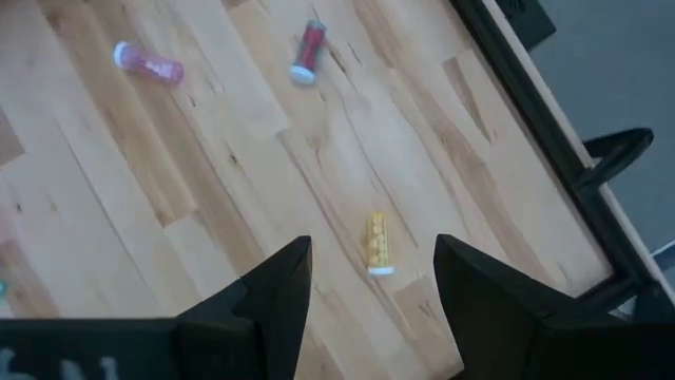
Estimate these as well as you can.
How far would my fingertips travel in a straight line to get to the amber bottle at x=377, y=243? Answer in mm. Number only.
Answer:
260
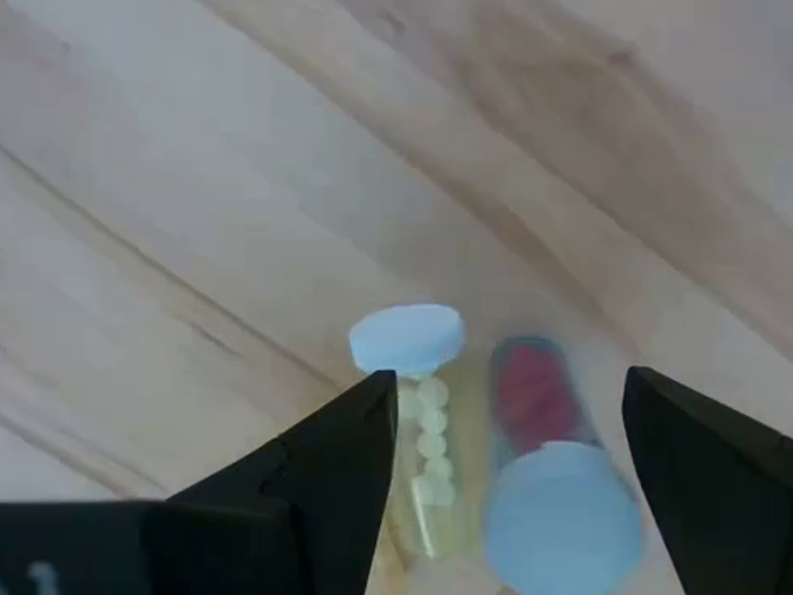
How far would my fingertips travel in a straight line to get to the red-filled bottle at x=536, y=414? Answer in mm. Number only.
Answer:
7
